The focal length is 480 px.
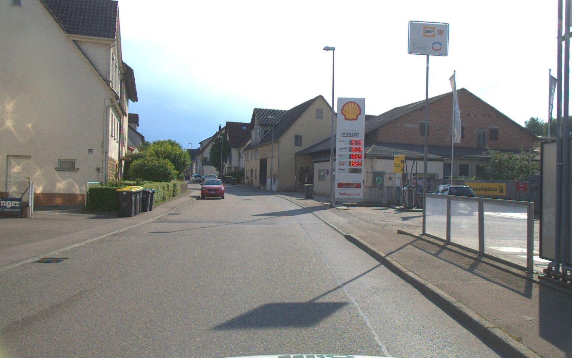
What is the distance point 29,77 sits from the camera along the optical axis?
73.0 ft

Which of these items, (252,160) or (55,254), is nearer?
(55,254)

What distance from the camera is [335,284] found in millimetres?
7079

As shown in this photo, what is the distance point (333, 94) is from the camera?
25436 millimetres

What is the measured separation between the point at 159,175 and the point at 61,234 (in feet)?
70.2

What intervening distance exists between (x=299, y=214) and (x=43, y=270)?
1435 cm

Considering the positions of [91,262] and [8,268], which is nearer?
[8,268]

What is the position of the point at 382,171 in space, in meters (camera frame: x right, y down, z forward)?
(6.82, -0.33, 35.88)

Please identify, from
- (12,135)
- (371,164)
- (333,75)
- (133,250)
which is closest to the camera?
(133,250)

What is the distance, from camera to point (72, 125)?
896 inches

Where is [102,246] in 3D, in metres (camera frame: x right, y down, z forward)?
(-4.39, 1.56, 11.23)

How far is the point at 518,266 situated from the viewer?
7614mm

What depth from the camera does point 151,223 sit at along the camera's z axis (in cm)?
1765

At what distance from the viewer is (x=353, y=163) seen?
29214 millimetres

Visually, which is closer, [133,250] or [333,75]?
[133,250]

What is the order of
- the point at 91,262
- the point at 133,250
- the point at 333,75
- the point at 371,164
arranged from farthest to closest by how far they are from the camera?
the point at 371,164
the point at 333,75
the point at 133,250
the point at 91,262

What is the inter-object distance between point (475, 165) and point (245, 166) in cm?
4248

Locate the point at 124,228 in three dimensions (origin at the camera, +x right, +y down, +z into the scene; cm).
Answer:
(-518, 156, 1503)

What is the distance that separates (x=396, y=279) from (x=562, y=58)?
3781 mm

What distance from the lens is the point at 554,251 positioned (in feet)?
22.4

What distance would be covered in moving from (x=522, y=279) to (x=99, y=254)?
7.82 metres

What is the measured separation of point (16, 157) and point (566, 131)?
22750 millimetres

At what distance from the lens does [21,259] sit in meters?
8.75
